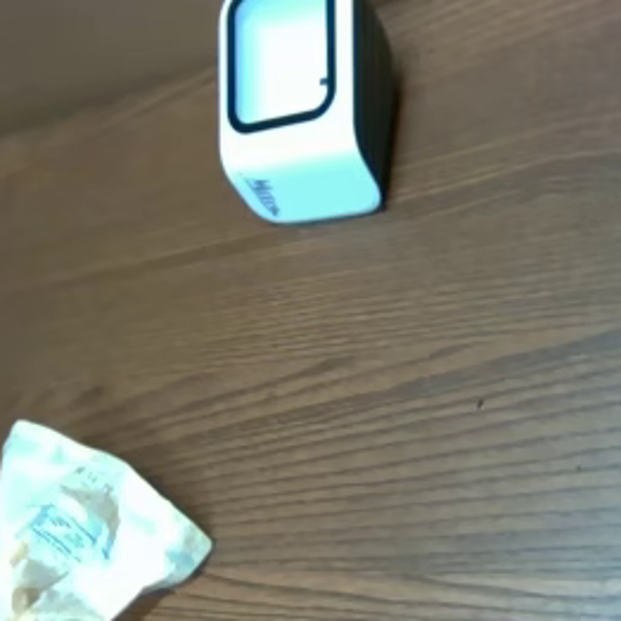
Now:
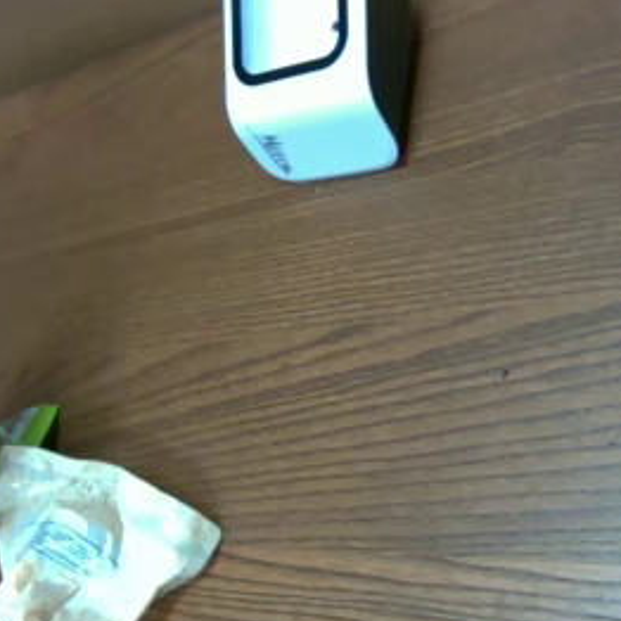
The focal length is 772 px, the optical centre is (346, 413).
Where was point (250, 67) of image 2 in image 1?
[243, 117]
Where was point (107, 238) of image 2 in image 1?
[98, 274]
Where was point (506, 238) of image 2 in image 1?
[480, 278]
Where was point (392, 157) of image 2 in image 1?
[374, 202]
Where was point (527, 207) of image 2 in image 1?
[500, 250]
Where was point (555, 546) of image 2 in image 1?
[528, 564]
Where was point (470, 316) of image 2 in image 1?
[447, 350]
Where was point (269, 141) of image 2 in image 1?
[259, 185]
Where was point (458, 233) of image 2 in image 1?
[436, 274]
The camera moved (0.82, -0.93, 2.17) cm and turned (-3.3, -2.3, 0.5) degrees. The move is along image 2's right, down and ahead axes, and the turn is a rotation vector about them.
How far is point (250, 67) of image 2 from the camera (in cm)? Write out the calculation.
Match in image 1: (243, 117)
Lens distortion: small
Corrected for the turn = (243, 117) rotated by (3.3, 2.3, -0.5) degrees = (269, 67)
Shift in x = 269 − 250 = 19 px
Pixels from centre = 269 − 346 = -77 px
Depth = (focal length × move right − pixels from centre × move ahead) / shift = (772 × 0.82 − (-77) × 2.17) / 19 = (633.04 − (-167.09)) / 19 = 800.13 / 19 = 42.1 cm
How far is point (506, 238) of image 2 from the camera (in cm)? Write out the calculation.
Match in image 1: (480, 278)
Lens distortion: small
Corrected for the turn = (480, 278) rotated by (3.3, 2.3, -0.5) degrees = (513, 229)
Shift in y = 229 − 238 = -9 px, too small to triangulate
Depth by eye ≈ 38.3 cm
